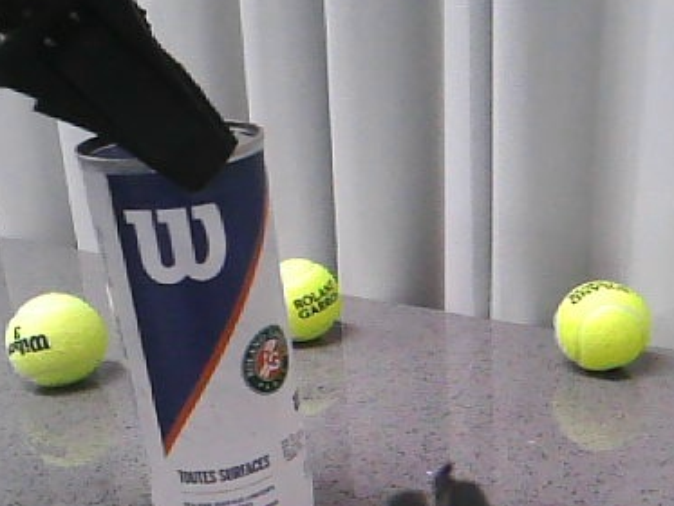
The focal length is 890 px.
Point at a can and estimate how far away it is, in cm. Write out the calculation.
Pixel: (192, 257)
Endpoints: (128, 372), (288, 350)
Span in pixels = √((288 - 128)² + (372 - 350)²) = 162 px
Physical span ≈ 6.7 cm
Depth = focal length · physical span / span in pixels = 890 · 6.7 / 162 = 36.8 cm
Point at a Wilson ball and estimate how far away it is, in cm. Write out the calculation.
Pixel: (55, 338)
Endpoints: (56, 293), (56, 385)
Span in pixels = 385 - 293 = 92 px
Physical span ≈ 6.5 cm
Depth = focal length · physical span / span in pixels = 890 · 6.5 / 92 = 62.9 cm
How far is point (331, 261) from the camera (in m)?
0.85
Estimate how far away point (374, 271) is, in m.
0.82
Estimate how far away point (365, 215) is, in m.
0.81
